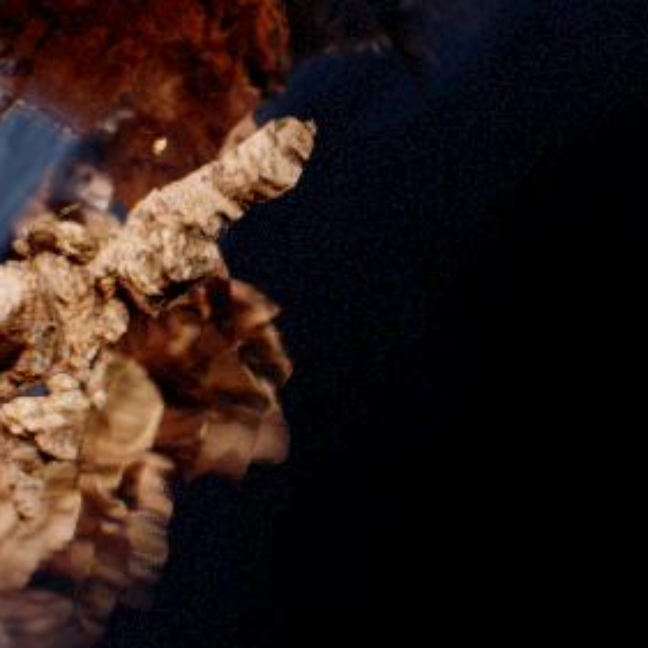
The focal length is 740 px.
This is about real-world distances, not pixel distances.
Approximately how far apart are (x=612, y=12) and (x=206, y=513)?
34.6 ft

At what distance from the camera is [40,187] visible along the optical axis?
25577 millimetres

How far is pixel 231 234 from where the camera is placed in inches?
634

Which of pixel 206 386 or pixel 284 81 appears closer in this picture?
pixel 206 386

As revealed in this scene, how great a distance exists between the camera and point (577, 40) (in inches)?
464

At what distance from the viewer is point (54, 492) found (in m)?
15.5

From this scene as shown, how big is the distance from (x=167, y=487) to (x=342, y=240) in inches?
203

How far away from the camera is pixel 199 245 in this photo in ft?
53.1

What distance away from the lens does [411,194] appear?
12.7m

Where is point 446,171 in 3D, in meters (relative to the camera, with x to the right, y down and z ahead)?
(2.15, -2.65, 12.38)

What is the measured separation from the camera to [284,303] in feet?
44.8

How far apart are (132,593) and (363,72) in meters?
11.0

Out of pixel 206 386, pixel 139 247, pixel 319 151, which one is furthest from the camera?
pixel 139 247

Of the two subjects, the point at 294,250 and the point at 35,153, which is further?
the point at 35,153

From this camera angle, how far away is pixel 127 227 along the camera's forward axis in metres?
17.8

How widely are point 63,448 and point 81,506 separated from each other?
151 cm

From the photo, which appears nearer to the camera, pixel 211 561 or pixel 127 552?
pixel 211 561

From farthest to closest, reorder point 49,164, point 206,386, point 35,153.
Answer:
point 35,153 > point 49,164 > point 206,386

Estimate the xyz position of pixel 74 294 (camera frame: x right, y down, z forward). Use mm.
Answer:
(-5654, -799, 18461)

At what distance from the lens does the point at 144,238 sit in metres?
17.3

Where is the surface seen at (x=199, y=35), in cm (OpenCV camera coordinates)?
(-377, -918, 2364)

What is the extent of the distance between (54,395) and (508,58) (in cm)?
1170

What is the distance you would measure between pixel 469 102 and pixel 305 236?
13.1 ft
